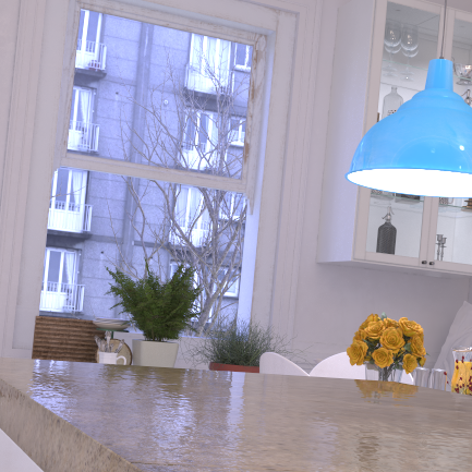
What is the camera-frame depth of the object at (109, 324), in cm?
407.0
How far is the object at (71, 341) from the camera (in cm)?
408.8
